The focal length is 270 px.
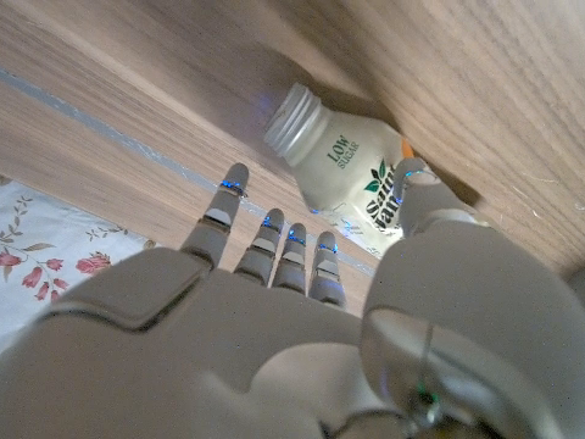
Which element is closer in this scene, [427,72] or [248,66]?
[427,72]

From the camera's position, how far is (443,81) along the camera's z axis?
0.14m

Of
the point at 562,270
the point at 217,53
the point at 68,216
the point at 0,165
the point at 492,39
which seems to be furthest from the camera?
the point at 68,216

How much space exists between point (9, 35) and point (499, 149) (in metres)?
0.33

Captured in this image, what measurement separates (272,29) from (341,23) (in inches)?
1.42

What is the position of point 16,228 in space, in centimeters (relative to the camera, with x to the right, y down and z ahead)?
(-40.8, 1.3, 40.2)

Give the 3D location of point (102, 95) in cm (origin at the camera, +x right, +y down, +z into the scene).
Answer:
(-14.8, -8.9, 21.4)

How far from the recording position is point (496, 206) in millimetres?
205

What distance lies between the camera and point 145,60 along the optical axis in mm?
178

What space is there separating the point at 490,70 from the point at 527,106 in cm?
3.0

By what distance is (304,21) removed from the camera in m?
0.14

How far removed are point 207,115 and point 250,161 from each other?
1.89 inches

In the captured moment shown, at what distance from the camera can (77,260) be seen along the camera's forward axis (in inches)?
16.64

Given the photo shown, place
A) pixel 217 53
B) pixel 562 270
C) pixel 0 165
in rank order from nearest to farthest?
1. pixel 217 53
2. pixel 562 270
3. pixel 0 165

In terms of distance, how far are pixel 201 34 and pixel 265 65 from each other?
0.124 feet

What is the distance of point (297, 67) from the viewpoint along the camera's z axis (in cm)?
15.6

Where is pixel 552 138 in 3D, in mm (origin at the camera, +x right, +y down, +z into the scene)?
(146, -42, 152)

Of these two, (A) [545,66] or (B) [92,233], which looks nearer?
(A) [545,66]

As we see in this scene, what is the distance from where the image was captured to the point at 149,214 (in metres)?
0.38

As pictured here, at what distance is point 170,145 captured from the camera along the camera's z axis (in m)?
0.25

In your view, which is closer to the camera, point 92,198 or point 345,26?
point 345,26

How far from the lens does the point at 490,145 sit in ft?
0.54

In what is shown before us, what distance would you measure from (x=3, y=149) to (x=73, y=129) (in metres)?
0.15
